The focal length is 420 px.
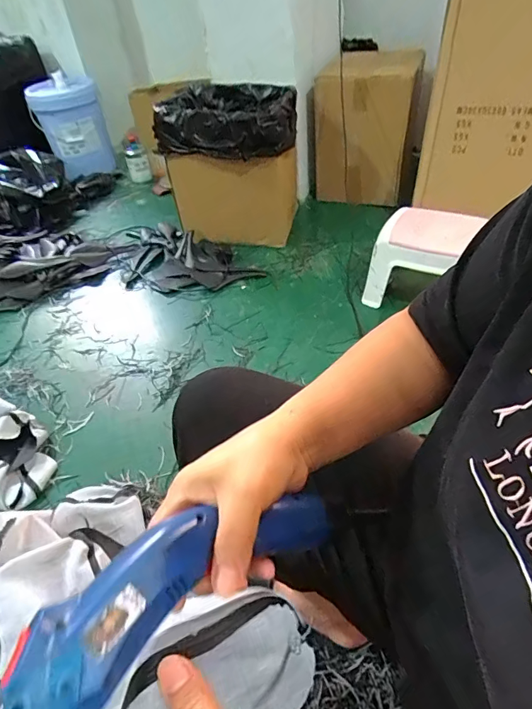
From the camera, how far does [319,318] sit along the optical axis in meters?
1.184

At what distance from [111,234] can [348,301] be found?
0.924 meters

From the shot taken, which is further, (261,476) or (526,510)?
(261,476)

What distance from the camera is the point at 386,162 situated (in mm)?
1485

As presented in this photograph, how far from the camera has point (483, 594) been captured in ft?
0.722

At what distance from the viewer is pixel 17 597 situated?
0.592 m

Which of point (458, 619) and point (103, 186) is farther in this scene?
point (103, 186)

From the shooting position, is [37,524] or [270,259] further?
[270,259]

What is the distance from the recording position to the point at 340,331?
3.737 feet

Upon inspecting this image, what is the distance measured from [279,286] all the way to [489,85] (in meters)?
0.802

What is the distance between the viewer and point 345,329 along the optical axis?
3.747 feet

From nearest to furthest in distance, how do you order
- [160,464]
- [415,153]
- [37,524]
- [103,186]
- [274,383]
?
[274,383] → [37,524] → [160,464] → [415,153] → [103,186]

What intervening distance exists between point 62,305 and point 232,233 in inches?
22.93

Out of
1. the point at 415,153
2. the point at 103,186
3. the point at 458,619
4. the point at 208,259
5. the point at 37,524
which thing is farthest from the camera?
the point at 103,186

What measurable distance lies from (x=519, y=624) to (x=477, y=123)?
4.510 feet

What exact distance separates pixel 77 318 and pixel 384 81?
122.5cm

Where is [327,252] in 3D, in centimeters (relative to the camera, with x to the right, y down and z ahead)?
(20.5, -34.1, 141.6)

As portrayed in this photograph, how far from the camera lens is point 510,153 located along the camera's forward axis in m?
1.209

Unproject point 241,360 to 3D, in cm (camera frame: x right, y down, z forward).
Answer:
(-6.3, 1.5, 108.1)

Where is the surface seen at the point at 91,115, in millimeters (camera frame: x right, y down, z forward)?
(-788, -1077, 1914)

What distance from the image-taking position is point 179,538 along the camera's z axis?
0.799ft

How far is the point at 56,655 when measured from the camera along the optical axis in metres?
0.194

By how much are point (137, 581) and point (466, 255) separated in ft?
0.997
